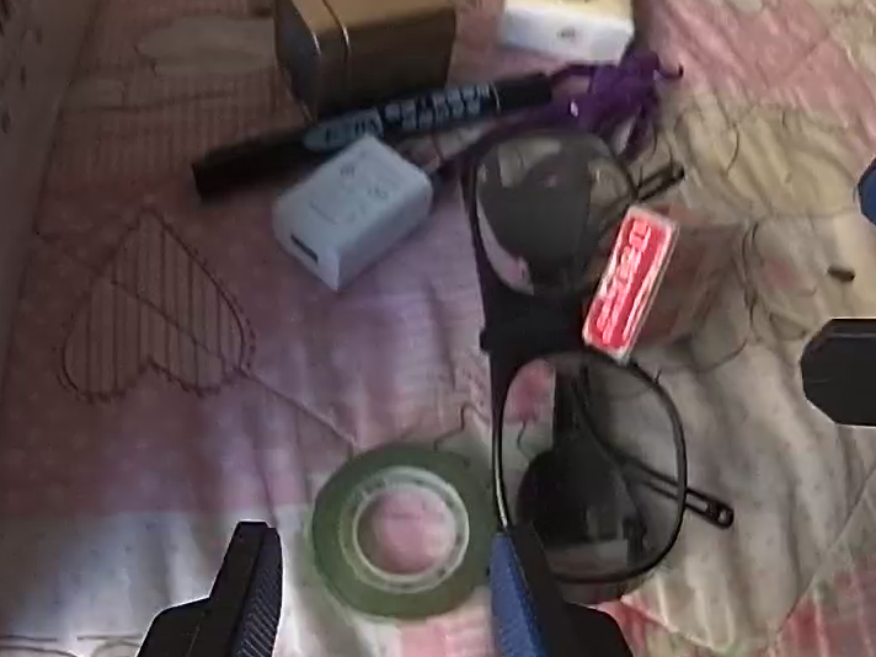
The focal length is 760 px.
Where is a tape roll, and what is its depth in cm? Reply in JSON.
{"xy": [358, 580], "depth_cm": 19.4}
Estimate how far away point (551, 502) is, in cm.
20.7
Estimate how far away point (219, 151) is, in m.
0.245
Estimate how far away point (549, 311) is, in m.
0.203
